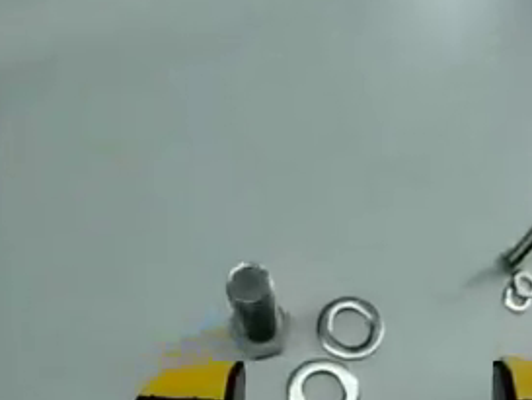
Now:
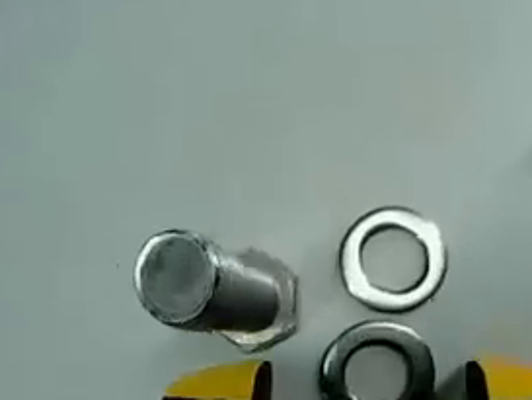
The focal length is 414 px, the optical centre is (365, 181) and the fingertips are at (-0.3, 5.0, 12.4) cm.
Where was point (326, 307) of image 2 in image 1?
[302, 344]
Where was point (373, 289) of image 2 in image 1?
[334, 341]
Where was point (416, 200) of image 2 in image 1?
[373, 298]
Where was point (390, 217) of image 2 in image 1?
[356, 305]
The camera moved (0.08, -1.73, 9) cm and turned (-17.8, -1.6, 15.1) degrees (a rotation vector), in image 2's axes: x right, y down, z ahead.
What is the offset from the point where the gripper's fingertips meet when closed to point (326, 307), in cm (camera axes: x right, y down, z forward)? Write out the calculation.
Match in image 1: (302, 344)
Lens distortion: too large to triangulate
Estimated depth ≈ 13.4 cm
Right of the camera = (x − centre x) × depth ÷ focal length = (326 − 365) × 13.4 ÷ 414 = -1.3 cm
Down from the camera = (y − centre y) × depth ÷ focal length = (307 − 181) × 13.4 ÷ 414 = 4.1 cm
Offset = (right, down, depth) − fingertips = (-1.3, 4.1, 13.4) − (-0.3, 5.0, 12.4) = (-1.0, -0.9, 1.0) cm
Would the fingertips close on that exact spot? maybe
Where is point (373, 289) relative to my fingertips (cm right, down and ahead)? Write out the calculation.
Match in image 1: (334, 341)
Lens distortion: too large to triangulate
Estimated depth ≈ 13.4 cm
Right of the camera = (x − centre x) × depth ÷ focal length = (373 − 365) × 13.4 ÷ 414 = 0.3 cm
Down from the camera = (y − centre y) × depth ÷ focal length = (289 − 181) × 13.4 ÷ 414 = 3.5 cm
Offset = (right, down, depth) − fingertips = (0.3, 3.5, 13.4) − (-0.3, 5.0, 12.4) = (0.6, -1.5, 1.0) cm
Would the fingertips close on that exact spot? maybe
